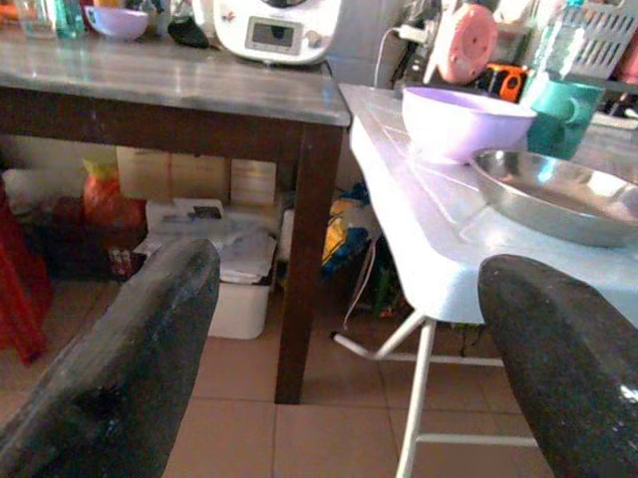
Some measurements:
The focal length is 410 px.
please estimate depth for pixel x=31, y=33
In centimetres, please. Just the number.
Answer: 79.9
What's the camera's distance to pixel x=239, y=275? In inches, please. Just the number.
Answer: 38.6
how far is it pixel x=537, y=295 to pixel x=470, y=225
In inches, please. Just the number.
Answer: 9.6
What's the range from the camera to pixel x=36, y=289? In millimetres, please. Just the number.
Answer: 1026
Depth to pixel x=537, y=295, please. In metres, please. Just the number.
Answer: 0.079
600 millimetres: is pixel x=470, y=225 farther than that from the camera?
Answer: No.
